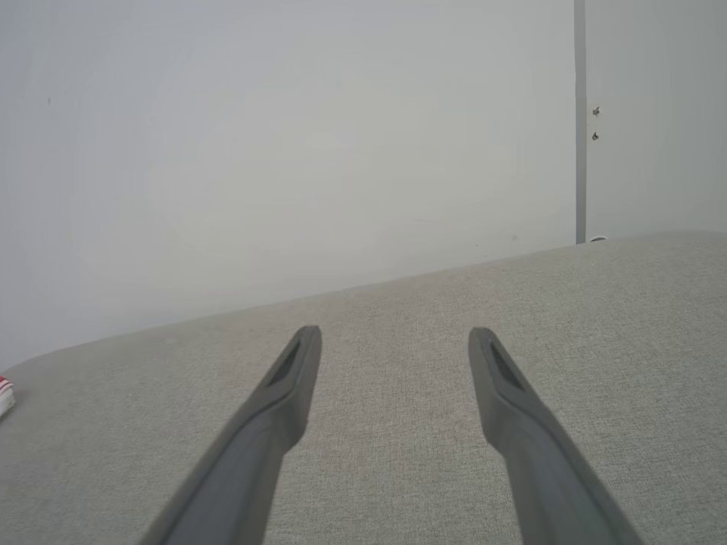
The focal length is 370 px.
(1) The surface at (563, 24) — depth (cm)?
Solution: It's roughly 48.2cm from the lens.
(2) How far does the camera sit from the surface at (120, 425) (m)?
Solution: About 0.340m.
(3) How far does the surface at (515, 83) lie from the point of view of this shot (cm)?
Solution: It's about 51.8cm away.
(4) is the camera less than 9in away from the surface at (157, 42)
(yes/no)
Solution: No.
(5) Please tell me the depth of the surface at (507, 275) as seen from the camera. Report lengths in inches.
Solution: It's about 15.7in away.
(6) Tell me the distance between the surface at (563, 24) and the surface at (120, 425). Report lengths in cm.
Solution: It's about 69.1cm.
